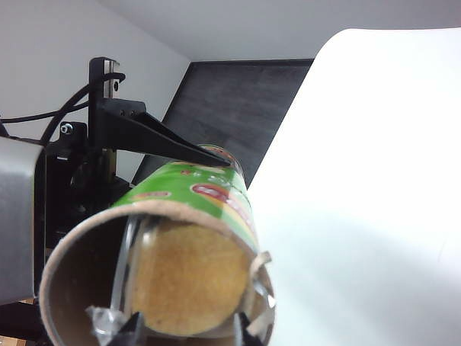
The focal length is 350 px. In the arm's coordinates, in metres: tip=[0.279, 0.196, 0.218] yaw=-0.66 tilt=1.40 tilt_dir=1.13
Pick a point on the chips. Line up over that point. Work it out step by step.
Chips: pixel (190, 283)
Where the gripper would land: right of the picture
Offset right in the picture ≈ -0.023 m
Offset up in the picture ≈ 0.023 m
Picture right, in the arm's axes = (cos(yaw), sin(yaw)) = (cos(-0.66), sin(-0.66)) = (0.790, -0.613)
Picture up, in the arm's axes = (-sin(yaw), cos(yaw)) = (0.613, 0.790)
Move = offset right × picture right + offset up × picture up = -0.023 × (0.790, -0.613) + 0.023 × (0.613, 0.790) = (-0.004, 0.032) m
New position = tip + move = (0.279, 0.196) + (-0.004, 0.032) = (0.275, 0.228) m
Length of the move = √((-0.004)² + 0.032²) = 0.032 m
Already lined up (within 0.02 m)? 0.032 ≥ 0.02, so no
